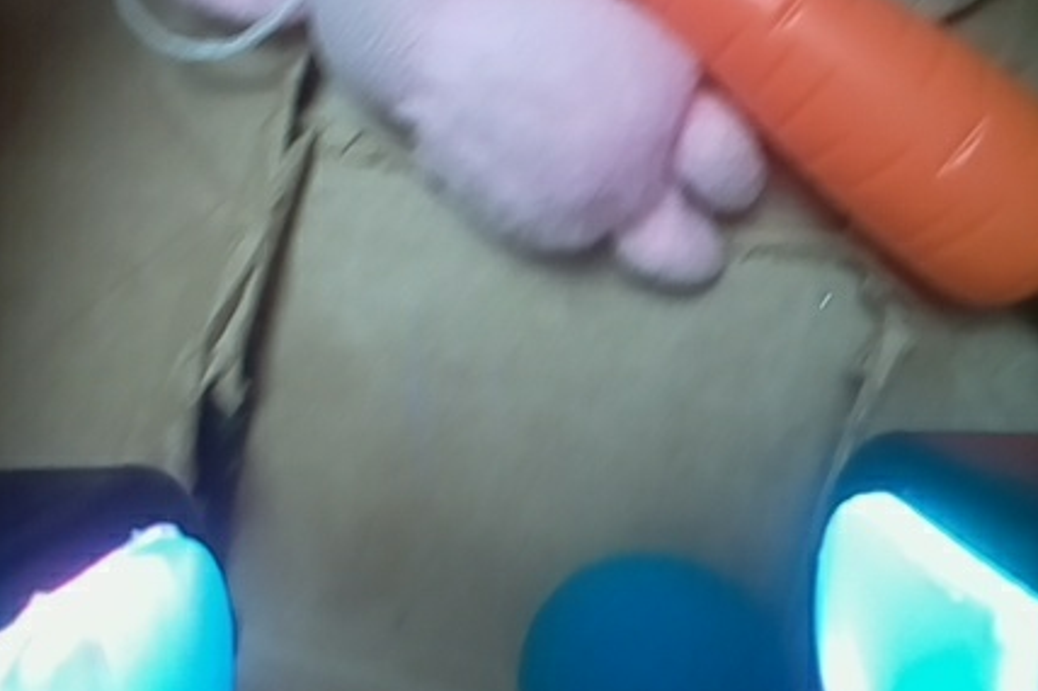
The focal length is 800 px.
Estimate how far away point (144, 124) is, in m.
0.157
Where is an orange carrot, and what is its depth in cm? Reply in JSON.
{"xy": [820, 103], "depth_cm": 10.7}
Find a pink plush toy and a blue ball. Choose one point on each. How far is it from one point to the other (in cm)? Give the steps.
Pink plush toy: pixel (505, 88), depth: about 11.2 cm
Blue ball: pixel (656, 680), depth: about 11.1 cm
Offset in the image plane: about 8.6 cm
Depth offset = 11.2 - 11.1 = 0.1 cm
Distance = sqrt(offset in the image plane^2 + depth offset^2) = sqrt(8.6^2 + 0.1^2) = 8.6 cm
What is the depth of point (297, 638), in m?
0.149
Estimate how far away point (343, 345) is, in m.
0.149
